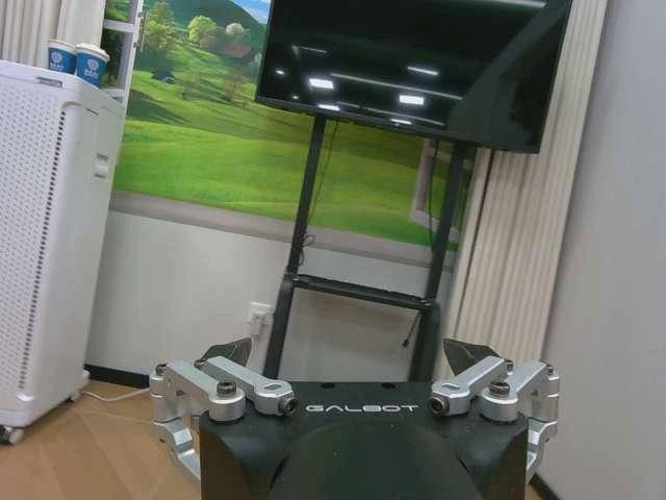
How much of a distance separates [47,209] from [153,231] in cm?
49.0

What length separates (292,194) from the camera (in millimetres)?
1596

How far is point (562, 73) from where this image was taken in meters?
1.467

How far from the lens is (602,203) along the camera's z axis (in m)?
1.380

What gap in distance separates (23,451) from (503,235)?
1662 millimetres

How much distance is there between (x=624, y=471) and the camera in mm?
1114

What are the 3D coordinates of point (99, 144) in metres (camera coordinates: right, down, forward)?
(-0.709, -0.342, 1.255)

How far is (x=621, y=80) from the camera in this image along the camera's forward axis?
1.390 meters

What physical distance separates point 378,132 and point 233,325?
948mm

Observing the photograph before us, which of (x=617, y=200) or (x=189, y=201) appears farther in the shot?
(x=189, y=201)

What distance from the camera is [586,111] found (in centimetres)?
146.9

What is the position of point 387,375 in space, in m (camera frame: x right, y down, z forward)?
(0.241, 0.492, 1.655)

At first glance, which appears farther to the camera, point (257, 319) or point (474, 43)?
point (257, 319)

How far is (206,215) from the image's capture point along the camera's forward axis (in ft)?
5.239

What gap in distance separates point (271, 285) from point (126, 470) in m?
0.760

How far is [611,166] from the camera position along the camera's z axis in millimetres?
1368

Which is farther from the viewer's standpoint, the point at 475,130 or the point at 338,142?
the point at 338,142

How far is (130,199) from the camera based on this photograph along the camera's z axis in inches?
62.53

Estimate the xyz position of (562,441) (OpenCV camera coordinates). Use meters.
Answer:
(0.770, 0.614, 1.329)

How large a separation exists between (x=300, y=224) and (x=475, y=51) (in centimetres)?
82.0

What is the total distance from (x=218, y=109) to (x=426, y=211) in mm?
902
